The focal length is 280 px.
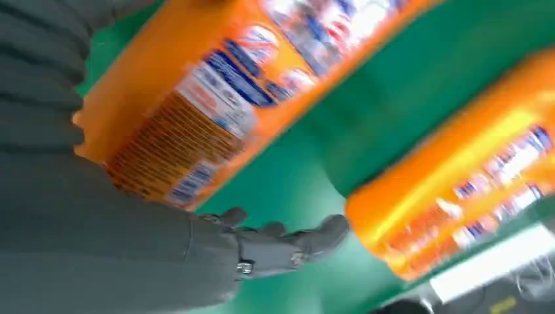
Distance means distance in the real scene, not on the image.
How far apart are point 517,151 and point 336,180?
0.152 m

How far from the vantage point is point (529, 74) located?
0.227m

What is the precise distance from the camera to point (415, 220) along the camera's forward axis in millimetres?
262

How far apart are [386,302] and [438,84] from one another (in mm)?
636

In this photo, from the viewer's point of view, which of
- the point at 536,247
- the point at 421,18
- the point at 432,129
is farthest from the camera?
the point at 536,247

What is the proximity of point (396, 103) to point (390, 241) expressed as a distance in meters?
0.131

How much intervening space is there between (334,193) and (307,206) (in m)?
0.032

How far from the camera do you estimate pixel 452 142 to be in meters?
0.245

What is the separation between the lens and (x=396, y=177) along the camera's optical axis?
27.1 cm

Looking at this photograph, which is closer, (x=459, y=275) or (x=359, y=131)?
(x=359, y=131)

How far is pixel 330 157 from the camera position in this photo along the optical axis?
0.265 metres

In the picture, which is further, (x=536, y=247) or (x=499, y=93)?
(x=536, y=247)

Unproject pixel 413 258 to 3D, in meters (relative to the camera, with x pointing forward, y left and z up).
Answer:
(0.318, -0.153, -0.112)

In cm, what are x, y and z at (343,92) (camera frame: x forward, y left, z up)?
(21.8, -5.1, 5.1)

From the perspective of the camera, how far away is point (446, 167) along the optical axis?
244mm

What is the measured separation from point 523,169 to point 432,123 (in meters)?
0.081

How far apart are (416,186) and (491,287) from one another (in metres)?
0.794

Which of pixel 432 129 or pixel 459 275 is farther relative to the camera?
pixel 459 275

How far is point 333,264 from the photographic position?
44.3 centimetres

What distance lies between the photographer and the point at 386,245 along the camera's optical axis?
10.85 inches

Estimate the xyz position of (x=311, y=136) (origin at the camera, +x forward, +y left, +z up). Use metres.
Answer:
(0.240, -0.028, 0.019)

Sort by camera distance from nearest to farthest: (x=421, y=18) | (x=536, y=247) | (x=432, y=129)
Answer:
(x=421, y=18) → (x=432, y=129) → (x=536, y=247)

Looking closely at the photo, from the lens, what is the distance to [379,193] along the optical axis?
0.276 metres
